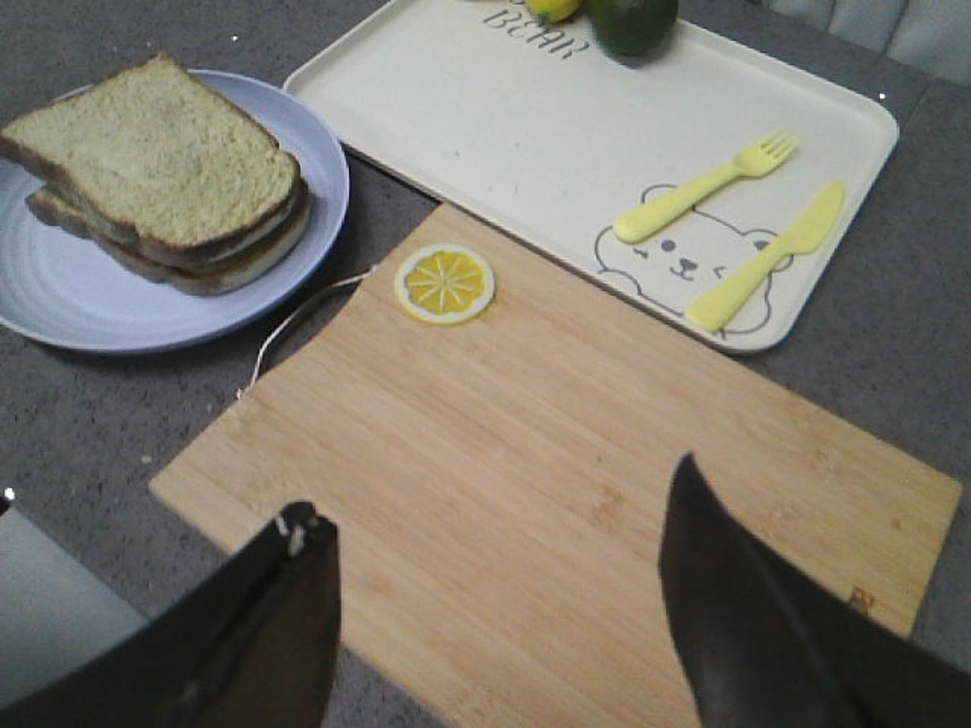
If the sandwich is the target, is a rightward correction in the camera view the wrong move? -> Yes.
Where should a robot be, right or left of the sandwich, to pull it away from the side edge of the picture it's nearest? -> Right.
